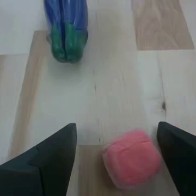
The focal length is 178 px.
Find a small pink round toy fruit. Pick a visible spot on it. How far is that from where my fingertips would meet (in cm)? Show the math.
Where the fingertips would meet: at (118, 129), depth ~ 10.9 cm
Small pink round toy fruit: at (132, 158), depth ~ 8.3 cm
Forward = object depth - fingertip depth = 8.3 - 10.9 = -2.6 cm
Right of the fingertips ~ 0.4 cm
Down from the fingertips ~ 0.9 cm
Distance = sqrt(forward**2 + right**2 + down**2) = sqrt((-2.6)**2 + 0.4**2 + 0.9**2) = 2.8 cm
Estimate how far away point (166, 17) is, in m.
0.157
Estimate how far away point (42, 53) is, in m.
0.142
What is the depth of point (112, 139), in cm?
11.0
